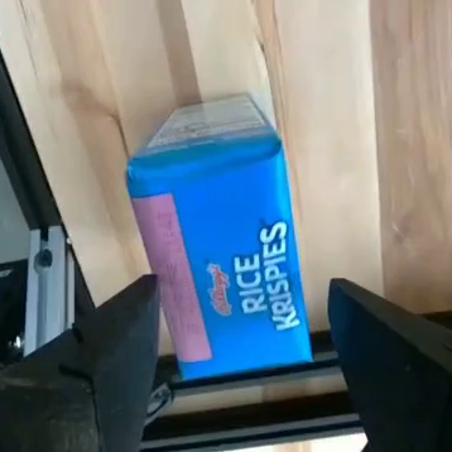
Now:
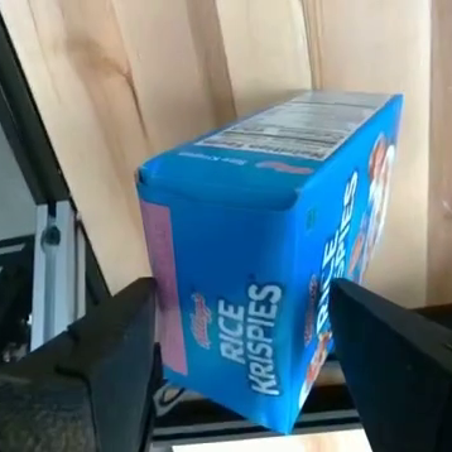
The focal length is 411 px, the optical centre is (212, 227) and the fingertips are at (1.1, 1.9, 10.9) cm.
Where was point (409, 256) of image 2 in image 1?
[368, 275]
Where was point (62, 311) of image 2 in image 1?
[54, 328]
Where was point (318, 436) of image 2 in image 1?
[295, 445]
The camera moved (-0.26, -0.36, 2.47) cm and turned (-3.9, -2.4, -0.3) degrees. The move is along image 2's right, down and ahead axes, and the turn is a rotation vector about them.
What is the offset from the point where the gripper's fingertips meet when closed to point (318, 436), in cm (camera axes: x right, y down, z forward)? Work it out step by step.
In image 1: (295, 445)
Lens distortion: small
Corrected for the turn = (295, 445) rotated by (3.9, 2.4, 0.3) degrees = (309, 413)
Shift in y = 413 − 436 = -23 px
Pixels from centre = 413 − 227 = 186 px
Depth = (focal length × move down − pixels from centre × move ahead) / shift = (411 × (-0.36) − 186 × 2.47) / (-23) = (-147.96 − 459.42) / (-23) = -607.38 / (-23) = 26.4 cm
Right of the camera ≈ 6.9 cm
Down from the camera ≈ 13.6 cm
From the fingertips = (right, down, depth) − fingertips = (6.9, 13.6, 26.4) − (1.1, 1.9, 10.9) = (5.8, 11.7, 15.5) cm
Between the fingers? no
